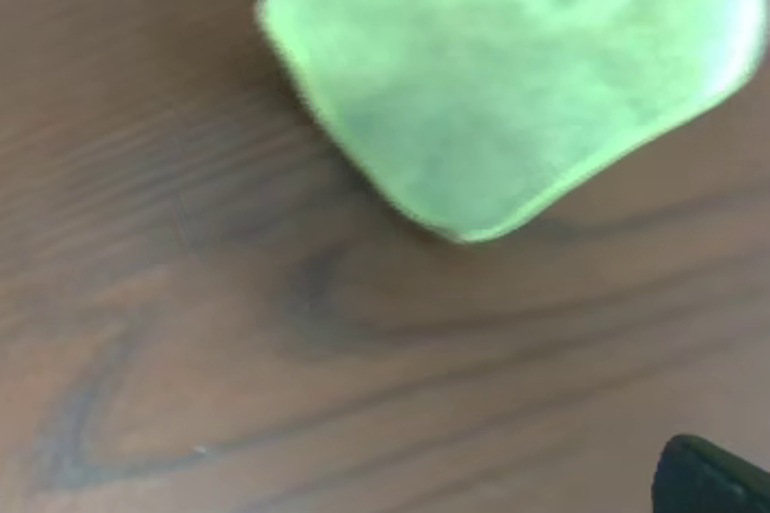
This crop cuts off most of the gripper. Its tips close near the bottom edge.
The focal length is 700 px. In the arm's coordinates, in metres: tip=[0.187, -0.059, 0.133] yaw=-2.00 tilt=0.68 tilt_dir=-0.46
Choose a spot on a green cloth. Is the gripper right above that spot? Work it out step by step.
Green cloth: pixel (518, 1)
Where the gripper would land: (294, 446)
Error right in the picture ≈ 0.081 m
Error up in the picture ≈ 0.156 m
Picture right, in the arm's axes = (cos(yaw), sin(yaw)) = (cos(-2.00), sin(-2.00)) = (-0.416, -0.909)
Picture up, in the arm's axes = (-sin(yaw), cos(yaw)) = (0.909, -0.416)
Move = error right × picture right + error up × picture up = 0.081 × (-0.416, -0.909) + 0.156 × (0.909, -0.416) = (0.108, -0.139) m
Goal = tip + move = (0.187, -0.059) + (0.108, -0.139) = (0.295, -0.198) m
Distance to move = √(0.108² + (-0.139)²) = 0.176 m
Lined up (within 0.02 m)? 0.176 ≥ 0.02, so no
